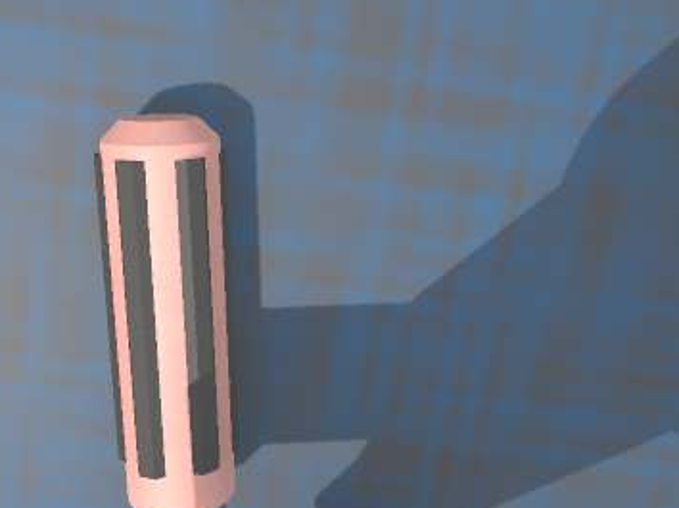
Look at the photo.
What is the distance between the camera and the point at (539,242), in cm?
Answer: approximately 13.9 cm
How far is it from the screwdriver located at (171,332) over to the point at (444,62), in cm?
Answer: approximately 5.8 cm
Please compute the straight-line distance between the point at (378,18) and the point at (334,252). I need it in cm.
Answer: approximately 3.7 cm
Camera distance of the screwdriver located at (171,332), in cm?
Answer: approximately 12.2 cm
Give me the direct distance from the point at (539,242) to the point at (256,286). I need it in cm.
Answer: approximately 4.7 cm
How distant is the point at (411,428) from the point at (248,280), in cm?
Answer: approximately 3.8 cm
